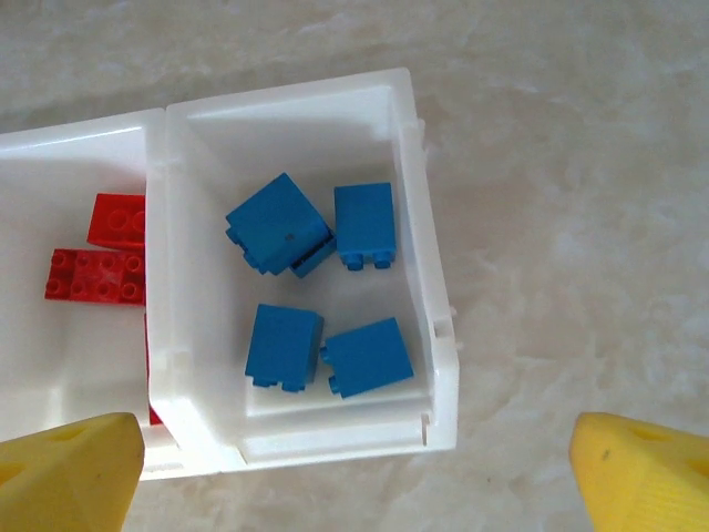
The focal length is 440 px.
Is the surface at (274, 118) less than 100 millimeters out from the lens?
nope
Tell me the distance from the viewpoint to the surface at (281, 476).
247 millimeters
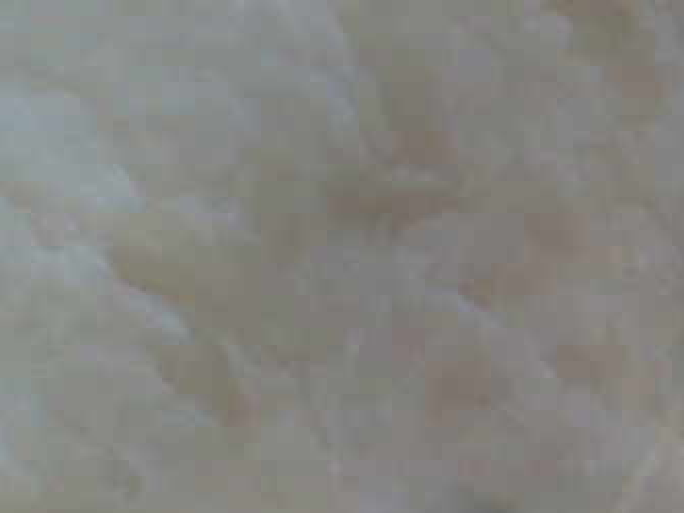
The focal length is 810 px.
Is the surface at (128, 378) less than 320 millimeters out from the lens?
yep
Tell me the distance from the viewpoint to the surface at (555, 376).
241 millimeters
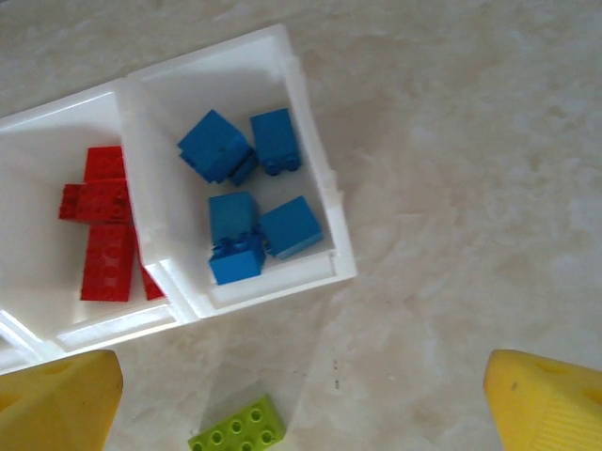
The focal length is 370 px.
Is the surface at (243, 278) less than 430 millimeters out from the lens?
yep
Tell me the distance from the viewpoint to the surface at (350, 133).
319 millimeters
